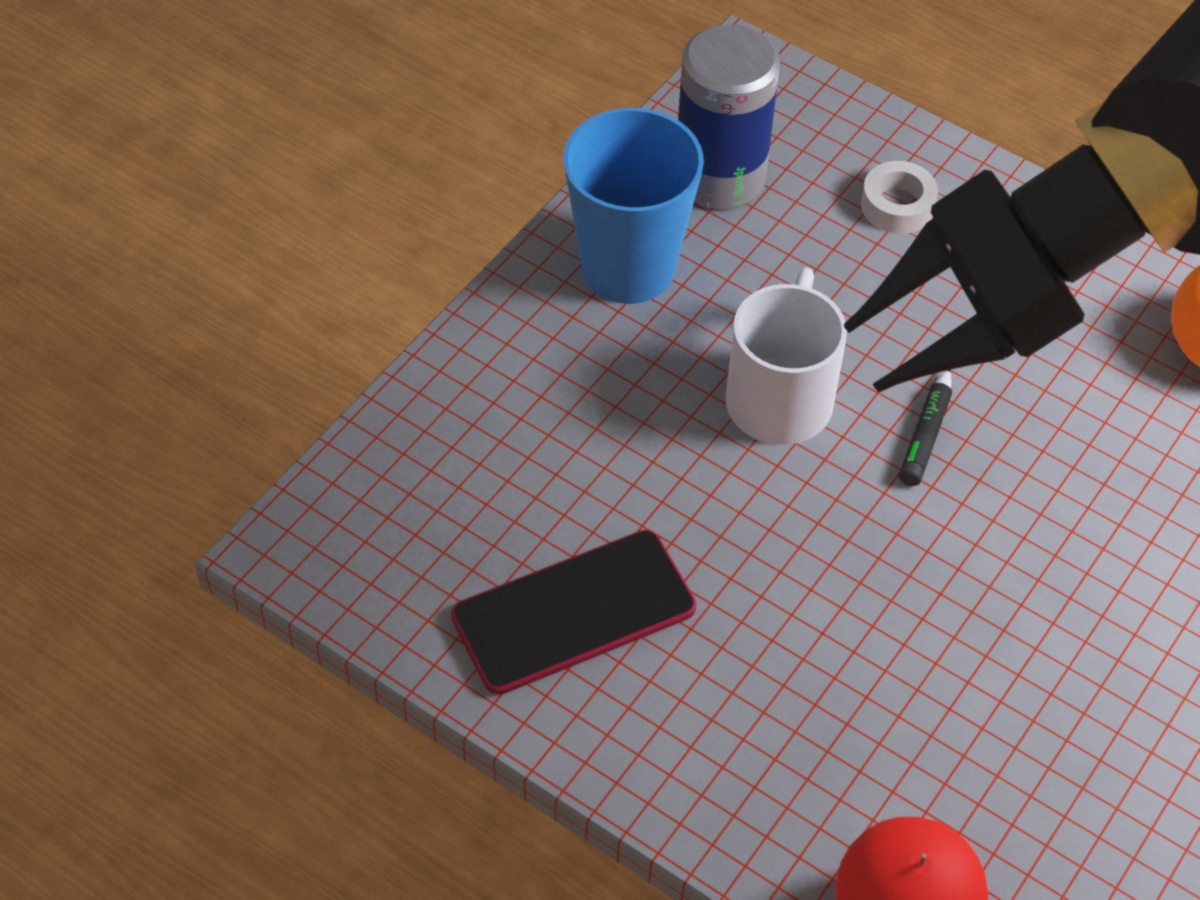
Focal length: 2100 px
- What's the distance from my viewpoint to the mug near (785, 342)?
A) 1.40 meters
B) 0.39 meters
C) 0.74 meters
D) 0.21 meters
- A) 1.40 meters
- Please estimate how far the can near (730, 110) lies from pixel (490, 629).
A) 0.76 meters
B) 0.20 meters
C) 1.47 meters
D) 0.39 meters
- D) 0.39 meters
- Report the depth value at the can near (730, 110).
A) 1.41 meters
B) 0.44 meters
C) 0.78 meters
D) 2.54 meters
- A) 1.41 meters
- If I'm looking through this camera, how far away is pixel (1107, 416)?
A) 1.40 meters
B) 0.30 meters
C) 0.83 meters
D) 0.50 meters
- A) 1.40 meters
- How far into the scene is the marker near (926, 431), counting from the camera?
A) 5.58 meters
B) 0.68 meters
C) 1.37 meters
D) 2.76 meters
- C) 1.37 meters
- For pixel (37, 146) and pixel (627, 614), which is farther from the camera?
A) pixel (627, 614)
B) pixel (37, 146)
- B) pixel (37, 146)
